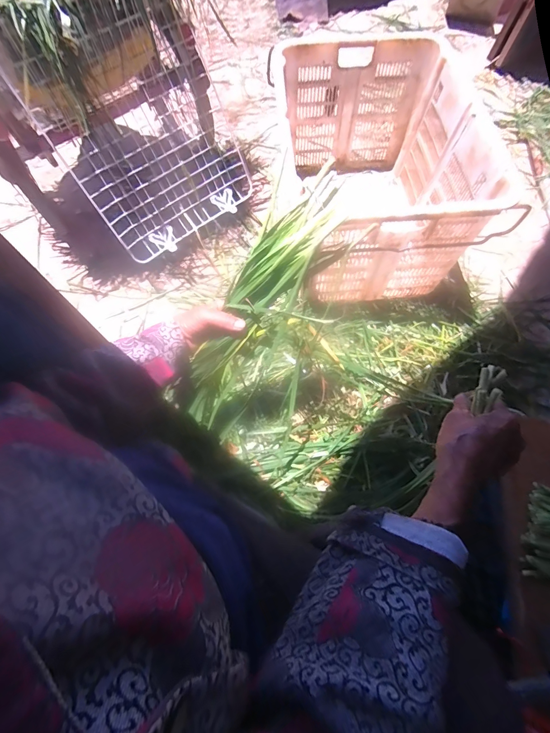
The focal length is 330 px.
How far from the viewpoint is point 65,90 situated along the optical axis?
73.6 cm

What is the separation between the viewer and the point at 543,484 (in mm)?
532

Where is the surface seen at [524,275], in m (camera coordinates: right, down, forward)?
(0.819, -0.297, 1.097)

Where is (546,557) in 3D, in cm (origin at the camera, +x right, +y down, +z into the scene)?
(38.8, 27.4, 47.8)

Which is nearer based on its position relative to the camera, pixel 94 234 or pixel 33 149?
pixel 33 149

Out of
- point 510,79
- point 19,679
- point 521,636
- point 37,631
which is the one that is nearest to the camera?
point 19,679

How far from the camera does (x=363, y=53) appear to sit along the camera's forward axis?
990 millimetres

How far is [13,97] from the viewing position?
2.352 feet

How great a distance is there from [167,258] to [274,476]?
0.813 metres

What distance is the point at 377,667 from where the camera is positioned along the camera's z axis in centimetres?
24.2

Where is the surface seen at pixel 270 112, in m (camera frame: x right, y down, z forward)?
(-0.018, -1.046, 1.379)

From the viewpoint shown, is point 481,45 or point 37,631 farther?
point 481,45

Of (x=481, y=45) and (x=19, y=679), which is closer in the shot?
(x=19, y=679)

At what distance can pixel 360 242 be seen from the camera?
0.766 metres

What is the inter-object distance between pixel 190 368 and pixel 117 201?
63.4 cm

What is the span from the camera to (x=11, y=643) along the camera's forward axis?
0.130 meters

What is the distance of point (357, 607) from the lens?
0.275 meters

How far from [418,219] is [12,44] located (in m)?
0.879

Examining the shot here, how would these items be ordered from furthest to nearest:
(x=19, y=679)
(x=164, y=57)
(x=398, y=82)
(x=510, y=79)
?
1. (x=510, y=79)
2. (x=398, y=82)
3. (x=164, y=57)
4. (x=19, y=679)

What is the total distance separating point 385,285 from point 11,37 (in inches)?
38.14

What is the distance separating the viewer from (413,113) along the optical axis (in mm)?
1084

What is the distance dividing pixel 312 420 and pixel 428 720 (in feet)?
1.444

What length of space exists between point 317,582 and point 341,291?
0.784 metres
